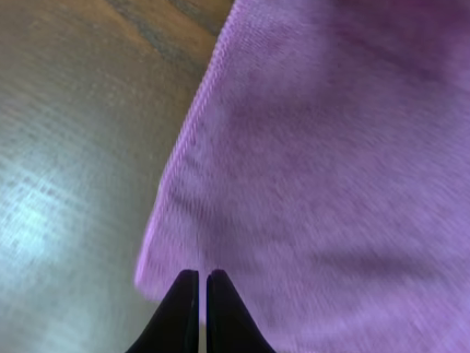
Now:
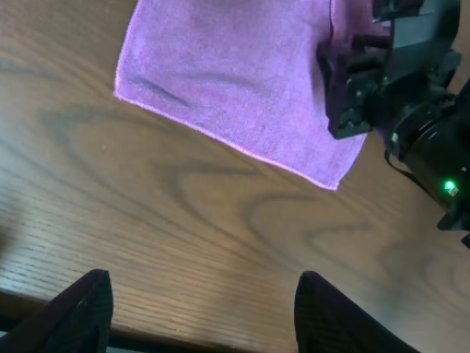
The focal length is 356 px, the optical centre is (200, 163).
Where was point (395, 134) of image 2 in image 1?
moved
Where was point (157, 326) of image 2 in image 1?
out of view
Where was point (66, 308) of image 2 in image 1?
on the gripper
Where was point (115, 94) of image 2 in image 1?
out of view
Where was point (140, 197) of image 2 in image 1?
out of view
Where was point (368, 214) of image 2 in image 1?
out of view
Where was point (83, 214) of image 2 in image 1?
out of view
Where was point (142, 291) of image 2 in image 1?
out of view
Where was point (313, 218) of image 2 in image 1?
out of view
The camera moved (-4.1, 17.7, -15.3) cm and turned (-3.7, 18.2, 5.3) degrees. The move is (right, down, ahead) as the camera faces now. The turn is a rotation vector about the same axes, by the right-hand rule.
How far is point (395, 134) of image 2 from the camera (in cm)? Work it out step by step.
In image 1: it moved, so can't triangulate
Depth ≈ 26.4 cm
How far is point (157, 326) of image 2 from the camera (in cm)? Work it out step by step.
In image 1: out of view, so can't triangulate
Depth ≈ 36.8 cm
